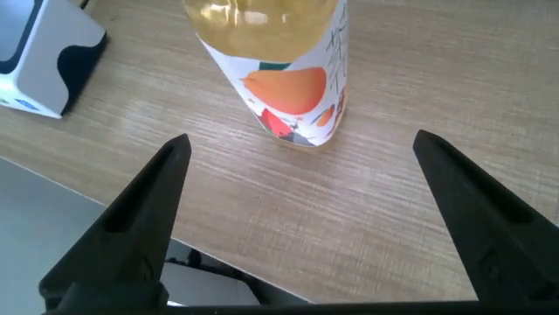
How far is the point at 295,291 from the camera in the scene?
19.5cm

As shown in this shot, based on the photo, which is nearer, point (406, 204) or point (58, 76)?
point (406, 204)

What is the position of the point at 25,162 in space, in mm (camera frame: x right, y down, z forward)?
(-257, 6, 287)

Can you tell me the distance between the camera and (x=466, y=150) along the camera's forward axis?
0.672ft

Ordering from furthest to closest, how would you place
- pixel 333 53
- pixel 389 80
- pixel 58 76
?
pixel 58 76 > pixel 389 80 > pixel 333 53

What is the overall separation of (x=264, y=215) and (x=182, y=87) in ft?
0.500

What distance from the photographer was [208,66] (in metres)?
0.281

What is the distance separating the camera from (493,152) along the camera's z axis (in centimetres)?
20.0

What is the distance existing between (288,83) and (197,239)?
0.492 feet

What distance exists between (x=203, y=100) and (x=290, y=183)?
11.8cm

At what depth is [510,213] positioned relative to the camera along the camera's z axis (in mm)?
77

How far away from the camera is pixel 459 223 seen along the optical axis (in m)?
0.088

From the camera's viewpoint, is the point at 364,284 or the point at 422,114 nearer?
the point at 364,284

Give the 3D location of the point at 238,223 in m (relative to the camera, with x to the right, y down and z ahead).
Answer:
(-0.031, 0.051, 0.219)

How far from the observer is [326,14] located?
10.1 centimetres

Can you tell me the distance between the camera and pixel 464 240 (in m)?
0.086

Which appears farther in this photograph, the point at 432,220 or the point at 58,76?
the point at 58,76

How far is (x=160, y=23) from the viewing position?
318 mm

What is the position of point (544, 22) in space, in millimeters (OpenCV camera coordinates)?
(213, -108, 228)

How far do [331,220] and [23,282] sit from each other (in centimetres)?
134.1

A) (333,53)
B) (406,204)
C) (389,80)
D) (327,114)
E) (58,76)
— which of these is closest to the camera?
(333,53)

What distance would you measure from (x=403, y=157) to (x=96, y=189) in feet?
0.865

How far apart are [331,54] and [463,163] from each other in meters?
0.067
